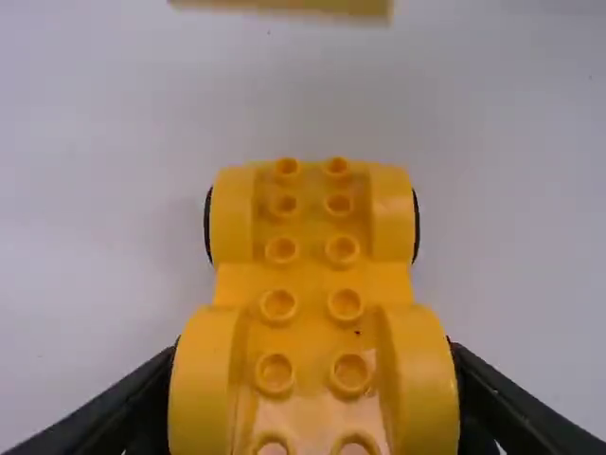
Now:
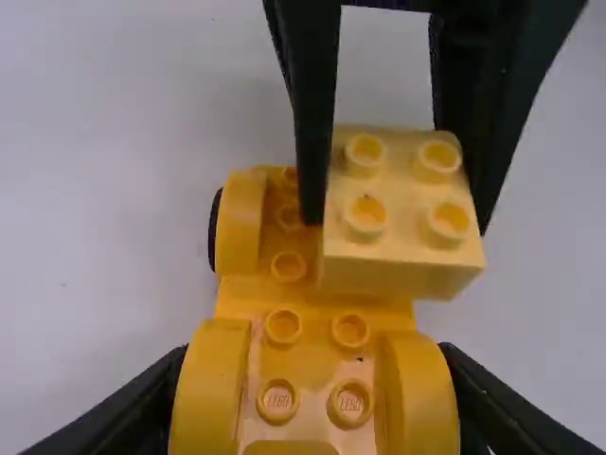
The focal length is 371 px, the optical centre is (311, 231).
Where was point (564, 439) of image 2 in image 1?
on the gripper
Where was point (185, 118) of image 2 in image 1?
[230, 123]
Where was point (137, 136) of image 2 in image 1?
[187, 136]
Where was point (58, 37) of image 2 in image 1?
[138, 58]
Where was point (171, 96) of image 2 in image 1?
[222, 104]
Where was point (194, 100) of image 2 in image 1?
[241, 108]
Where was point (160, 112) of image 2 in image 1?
[210, 117]
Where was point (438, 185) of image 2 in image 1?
moved
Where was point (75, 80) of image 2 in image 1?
[145, 91]
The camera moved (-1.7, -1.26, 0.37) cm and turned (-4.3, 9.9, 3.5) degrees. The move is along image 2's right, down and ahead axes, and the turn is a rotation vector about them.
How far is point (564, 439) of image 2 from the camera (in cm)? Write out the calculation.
Match in image 1: it moves with the camera, so can't triangulate
Depth: about 5.3 cm
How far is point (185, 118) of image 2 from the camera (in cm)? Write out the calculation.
Match in image 1: (230, 123)
Lens distortion: small
Corrected for the turn = (230, 123) rotated by (4.3, -9.9, -3.5) degrees = (148, 92)
Disparity in x = 148 - 185 = -37 px
Pixels from centre = 148 - 311 = -163 px
Depth = (focal length * move right - pixels from centre * move ahead) / disparity = (371 * (-1.7) - (-163) * 0.37) / (-37) = (-630.7 - (-60.31)) / (-37) = -570.39 / (-37) = 15.4 cm
